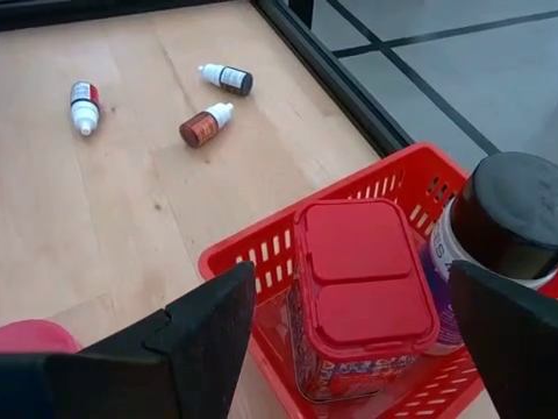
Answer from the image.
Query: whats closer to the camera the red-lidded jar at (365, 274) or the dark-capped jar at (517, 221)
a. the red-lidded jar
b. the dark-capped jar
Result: b.
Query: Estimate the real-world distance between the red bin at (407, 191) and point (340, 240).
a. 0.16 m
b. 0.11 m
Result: b.
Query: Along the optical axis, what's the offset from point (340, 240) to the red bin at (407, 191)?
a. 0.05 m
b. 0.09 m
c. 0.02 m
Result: b.
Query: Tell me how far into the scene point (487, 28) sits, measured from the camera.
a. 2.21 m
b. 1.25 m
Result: a.
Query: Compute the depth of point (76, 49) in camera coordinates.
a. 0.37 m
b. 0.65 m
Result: a.
